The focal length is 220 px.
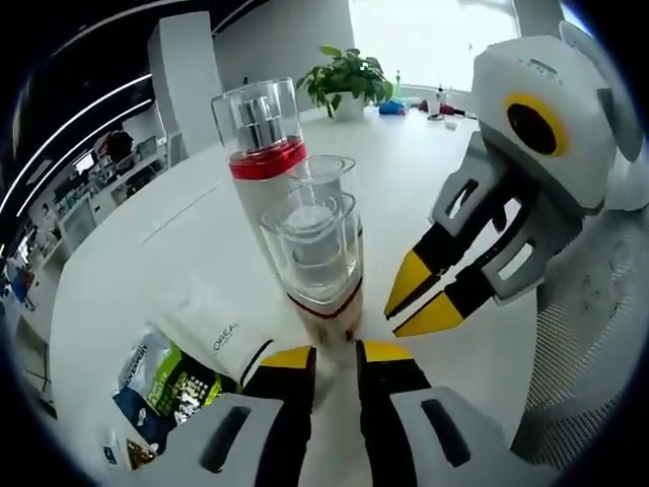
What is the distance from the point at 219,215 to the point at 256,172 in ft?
0.872

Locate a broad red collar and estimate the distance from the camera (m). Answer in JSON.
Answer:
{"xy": [263, 155], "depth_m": 0.099}

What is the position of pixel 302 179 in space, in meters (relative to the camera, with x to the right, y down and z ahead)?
(-0.012, -0.030, 0.094)

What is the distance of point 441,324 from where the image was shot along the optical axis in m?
0.101

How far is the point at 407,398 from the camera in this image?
53 mm

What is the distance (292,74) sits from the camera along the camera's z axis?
210.0cm

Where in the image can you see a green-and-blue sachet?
[162, 391]

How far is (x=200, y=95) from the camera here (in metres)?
1.856

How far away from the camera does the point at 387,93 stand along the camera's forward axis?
2.505 ft

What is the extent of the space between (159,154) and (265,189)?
8.720 feet

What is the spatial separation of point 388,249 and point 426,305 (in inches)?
4.60

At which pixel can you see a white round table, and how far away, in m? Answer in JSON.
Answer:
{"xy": [152, 218], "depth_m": 0.374}

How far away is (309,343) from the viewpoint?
0.156 metres

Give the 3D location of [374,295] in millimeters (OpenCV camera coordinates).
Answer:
(40, 45, 183)

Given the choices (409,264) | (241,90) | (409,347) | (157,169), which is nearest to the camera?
(241,90)

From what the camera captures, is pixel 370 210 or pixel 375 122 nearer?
pixel 370 210

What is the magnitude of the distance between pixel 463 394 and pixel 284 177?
0.609 ft

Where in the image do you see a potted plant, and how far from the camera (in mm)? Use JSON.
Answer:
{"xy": [350, 73], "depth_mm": 616}

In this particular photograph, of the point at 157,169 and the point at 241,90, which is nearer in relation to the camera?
the point at 241,90

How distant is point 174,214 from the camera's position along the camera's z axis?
14.23 inches

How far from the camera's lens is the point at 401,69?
1580 millimetres
